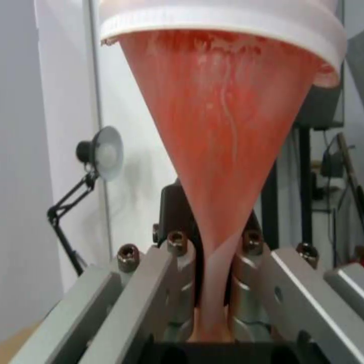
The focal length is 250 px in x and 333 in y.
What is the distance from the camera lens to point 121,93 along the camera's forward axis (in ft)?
2.941

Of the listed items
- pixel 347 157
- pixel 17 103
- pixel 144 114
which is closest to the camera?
pixel 144 114

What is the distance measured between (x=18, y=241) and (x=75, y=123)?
1.574 ft

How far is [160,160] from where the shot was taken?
0.822 metres

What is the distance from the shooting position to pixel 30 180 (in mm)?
1114

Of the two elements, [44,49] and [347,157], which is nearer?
[44,49]

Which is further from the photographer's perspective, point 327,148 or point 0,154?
point 327,148

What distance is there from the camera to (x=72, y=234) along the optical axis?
109.1 cm

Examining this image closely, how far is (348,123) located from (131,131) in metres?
2.485

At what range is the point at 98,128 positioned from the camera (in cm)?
99.5

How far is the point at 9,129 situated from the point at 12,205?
0.809ft

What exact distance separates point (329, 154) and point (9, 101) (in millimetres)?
2374

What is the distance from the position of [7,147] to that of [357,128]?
9.647 feet

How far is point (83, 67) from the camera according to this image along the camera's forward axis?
951 mm

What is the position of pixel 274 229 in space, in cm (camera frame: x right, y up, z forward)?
(27.7, -10.6, 73.9)

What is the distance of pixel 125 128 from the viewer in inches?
36.04

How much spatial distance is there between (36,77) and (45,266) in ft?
2.204

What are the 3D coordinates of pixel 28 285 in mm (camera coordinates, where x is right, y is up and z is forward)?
(-712, -359, 1119)

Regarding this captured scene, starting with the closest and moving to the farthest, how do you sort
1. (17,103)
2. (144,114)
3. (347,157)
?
(144,114) < (17,103) < (347,157)

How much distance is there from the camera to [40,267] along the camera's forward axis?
1164mm

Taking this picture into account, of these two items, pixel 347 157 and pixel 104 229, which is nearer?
pixel 104 229

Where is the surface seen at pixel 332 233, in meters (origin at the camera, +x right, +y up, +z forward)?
(1.015, -0.260, 1.669)

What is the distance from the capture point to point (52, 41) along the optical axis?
1.039 meters
